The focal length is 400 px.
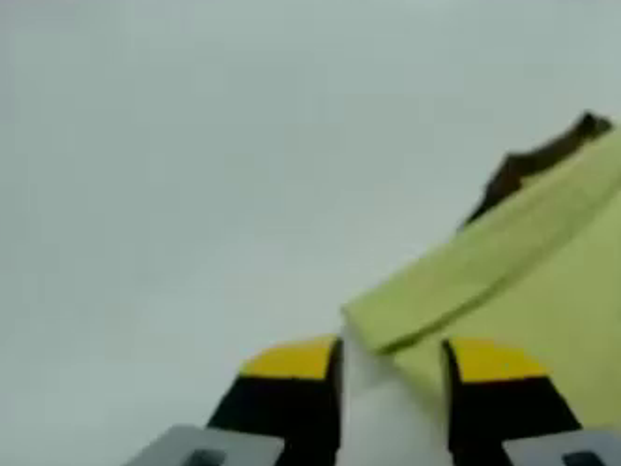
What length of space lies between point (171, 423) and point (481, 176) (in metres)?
0.229

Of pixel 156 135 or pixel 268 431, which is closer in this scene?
pixel 268 431

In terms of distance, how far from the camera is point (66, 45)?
359 millimetres

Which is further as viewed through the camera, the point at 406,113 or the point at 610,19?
the point at 610,19

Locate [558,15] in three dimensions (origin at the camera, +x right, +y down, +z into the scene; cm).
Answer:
(32.6, -28.8, 40.0)

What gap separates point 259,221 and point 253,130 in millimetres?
78

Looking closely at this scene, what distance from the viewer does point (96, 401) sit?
164mm

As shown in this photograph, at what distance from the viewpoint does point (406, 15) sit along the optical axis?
0.372m

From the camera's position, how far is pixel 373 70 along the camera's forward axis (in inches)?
12.16

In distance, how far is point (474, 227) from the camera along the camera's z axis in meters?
0.202

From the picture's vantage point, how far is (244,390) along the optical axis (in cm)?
9.1

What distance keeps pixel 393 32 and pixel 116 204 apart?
0.294 meters

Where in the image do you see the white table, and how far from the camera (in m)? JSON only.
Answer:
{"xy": [152, 146], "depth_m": 0.261}

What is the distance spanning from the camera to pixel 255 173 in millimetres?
245

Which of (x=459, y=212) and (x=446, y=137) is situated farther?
(x=446, y=137)

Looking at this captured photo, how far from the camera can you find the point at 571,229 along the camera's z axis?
0.199m

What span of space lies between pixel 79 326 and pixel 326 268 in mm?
141

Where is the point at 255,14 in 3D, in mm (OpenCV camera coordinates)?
(-67, -226, 373)
